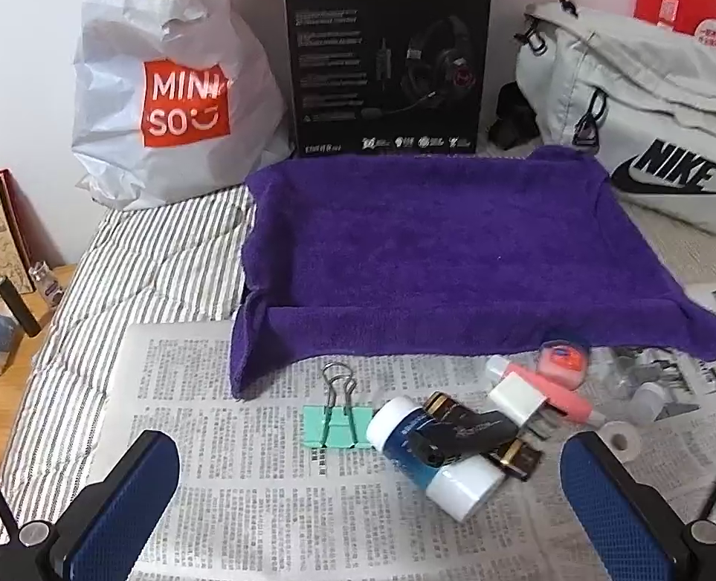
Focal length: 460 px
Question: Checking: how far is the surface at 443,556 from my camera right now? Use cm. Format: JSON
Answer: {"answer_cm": 20.8}

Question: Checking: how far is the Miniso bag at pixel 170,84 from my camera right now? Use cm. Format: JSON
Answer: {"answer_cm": 36.2}

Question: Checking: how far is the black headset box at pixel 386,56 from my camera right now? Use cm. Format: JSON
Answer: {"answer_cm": 42.6}

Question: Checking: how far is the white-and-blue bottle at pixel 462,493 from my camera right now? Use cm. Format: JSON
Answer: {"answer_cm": 20.9}

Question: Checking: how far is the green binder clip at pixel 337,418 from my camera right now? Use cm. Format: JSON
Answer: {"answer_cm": 27.6}

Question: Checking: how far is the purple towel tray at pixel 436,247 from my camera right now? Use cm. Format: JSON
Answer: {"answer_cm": 38.3}

